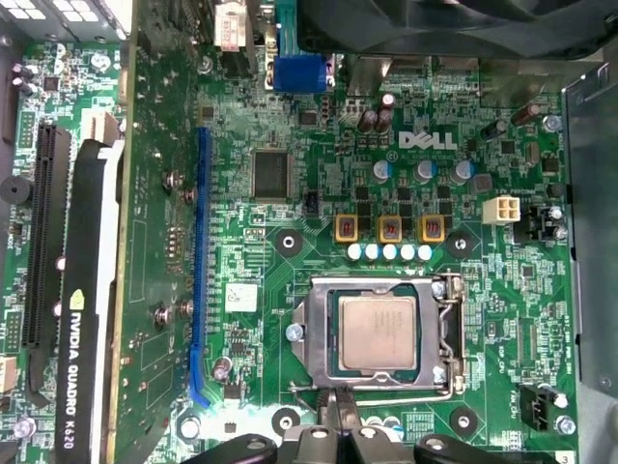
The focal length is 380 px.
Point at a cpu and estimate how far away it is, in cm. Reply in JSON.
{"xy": [377, 333], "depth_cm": 15.8}
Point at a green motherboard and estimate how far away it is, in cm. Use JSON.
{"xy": [319, 207], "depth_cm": 16.5}
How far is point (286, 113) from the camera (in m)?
0.17
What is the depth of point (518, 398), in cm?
16.3
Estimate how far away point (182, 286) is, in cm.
13.5
